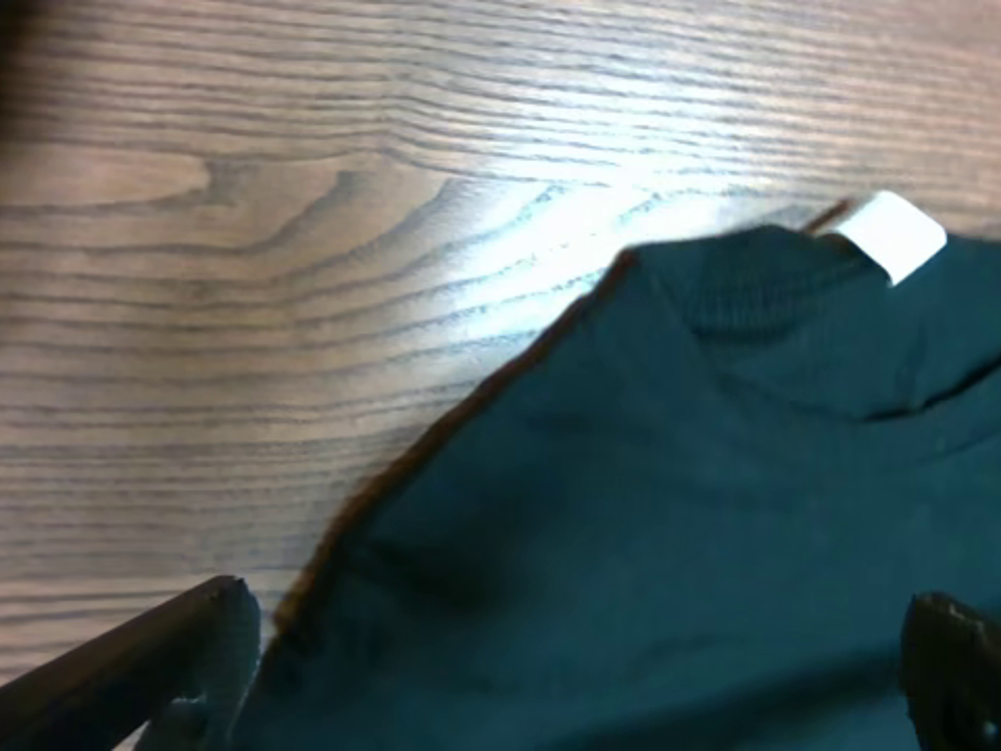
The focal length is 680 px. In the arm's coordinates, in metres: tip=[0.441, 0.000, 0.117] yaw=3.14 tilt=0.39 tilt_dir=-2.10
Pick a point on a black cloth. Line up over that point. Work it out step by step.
Black cloth: pixel (793, 441)
Spot straight below the gripper: (504, 441)
Gap right in the picture: about 0.099 m
Gap up in the picture: about -0.005 m
Picture right, in the arm's axes = (cos(yaw), sin(yaw)) = (cos(3.14), sin(3.14)) = (-1.000, 0.002)
Picture up, in the arm's axes = (-sin(yaw), cos(yaw)) = (-0.002, -1.000)
Move = gap right * picture right + gap up * picture up = 0.099 * (-1.000, 0.002) + (-0.005) * (-0.002, -1.000) = (-0.099, 0.005) m
Target = tip + move = (0.441, 0.000) + (-0.099, 0.005) = (0.342, 0.005) m
Distance to move = sqrt((-0.099)^2 + 0.005^2) = 0.099 m
Already lined up (within 0.02 m)? 0.099 >= 0.02, so no
